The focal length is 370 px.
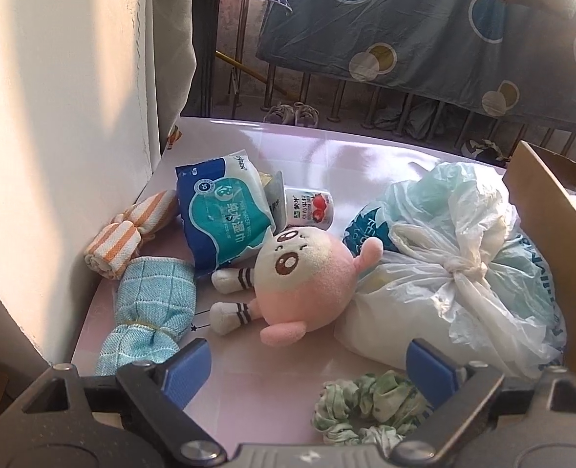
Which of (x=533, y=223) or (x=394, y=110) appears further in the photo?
(x=394, y=110)

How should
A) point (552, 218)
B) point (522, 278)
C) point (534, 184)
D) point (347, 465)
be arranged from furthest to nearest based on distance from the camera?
point (534, 184), point (552, 218), point (522, 278), point (347, 465)

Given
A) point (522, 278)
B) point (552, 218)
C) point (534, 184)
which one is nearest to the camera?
point (522, 278)

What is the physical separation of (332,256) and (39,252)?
0.233m

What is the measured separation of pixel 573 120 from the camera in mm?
1280

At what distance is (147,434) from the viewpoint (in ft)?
0.222

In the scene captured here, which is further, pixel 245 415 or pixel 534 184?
pixel 534 184

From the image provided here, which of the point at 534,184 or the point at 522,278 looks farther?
the point at 534,184

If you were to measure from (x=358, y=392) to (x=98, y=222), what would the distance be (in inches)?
11.21

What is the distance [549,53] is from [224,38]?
1.400m

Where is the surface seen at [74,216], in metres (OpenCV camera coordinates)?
(-0.191, -0.019, 0.287)

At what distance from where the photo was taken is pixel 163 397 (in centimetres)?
7.8

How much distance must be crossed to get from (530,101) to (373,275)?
5.087 feet

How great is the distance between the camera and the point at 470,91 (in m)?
1.332

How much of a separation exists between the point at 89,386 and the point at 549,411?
11.4cm

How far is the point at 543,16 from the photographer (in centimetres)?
102.0

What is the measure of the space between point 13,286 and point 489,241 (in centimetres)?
37.0

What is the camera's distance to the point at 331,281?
0.883 feet

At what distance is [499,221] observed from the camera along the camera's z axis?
0.901 ft

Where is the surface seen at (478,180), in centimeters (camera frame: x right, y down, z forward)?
(17.3, -5.2, 30.0)

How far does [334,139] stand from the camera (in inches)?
22.04

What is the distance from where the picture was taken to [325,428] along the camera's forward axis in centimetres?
21.9

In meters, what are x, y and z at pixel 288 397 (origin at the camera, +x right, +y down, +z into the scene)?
(-0.001, 0.123, 0.256)
